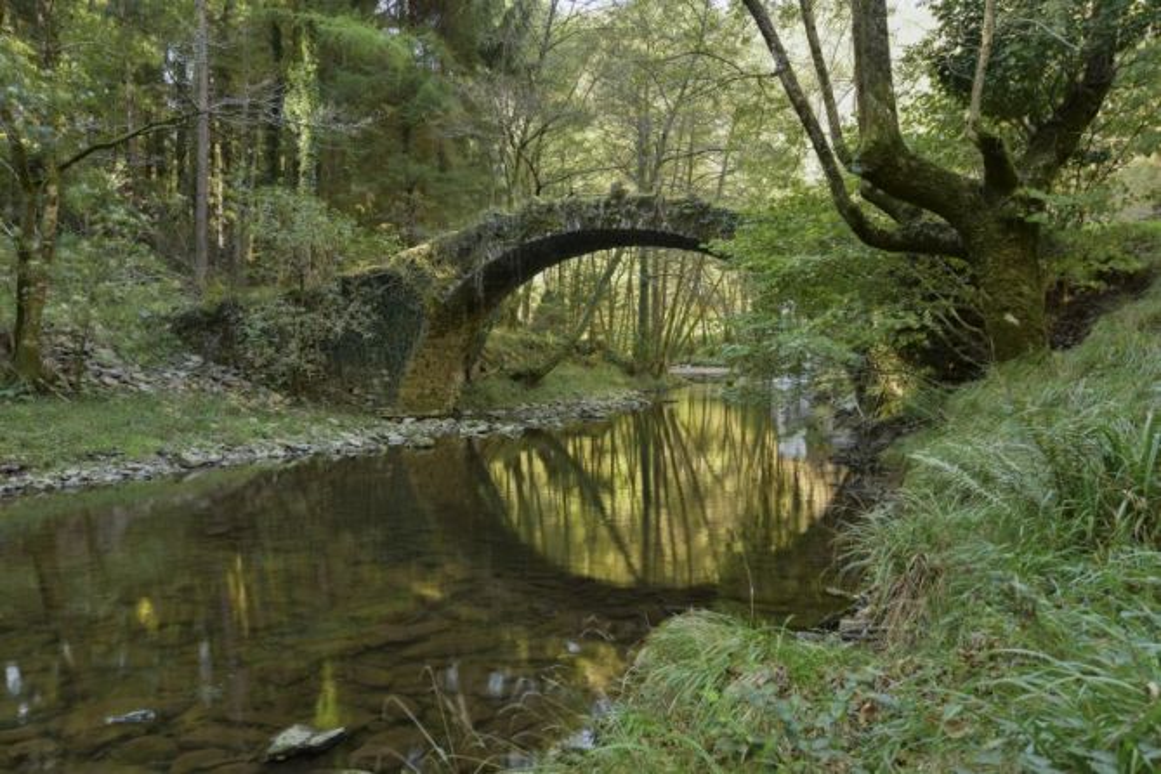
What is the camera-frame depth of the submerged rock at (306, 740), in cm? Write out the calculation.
Opposite edges: (265, 749), (347, 730)
Physical size across the view ≈ 31.1 cm
Apparent size = √((347 − 265)² + (749 − 730)²) = 84 px
Focal length ≈ 730 px
Distance = focal length × physical size / apparent size = 730 × 31.1 / 84 = 270.3 cm
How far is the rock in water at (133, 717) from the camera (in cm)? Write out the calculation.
Opposite edges: (104, 721), (157, 714)
Physical size across the view ≈ 21.0 cm
Apparent size = √((157 − 104)² + (721 − 714)²) = 53 px
Distance = focal length × physical size / apparent size = 730 × 21.0 / 53 = 289.2 cm
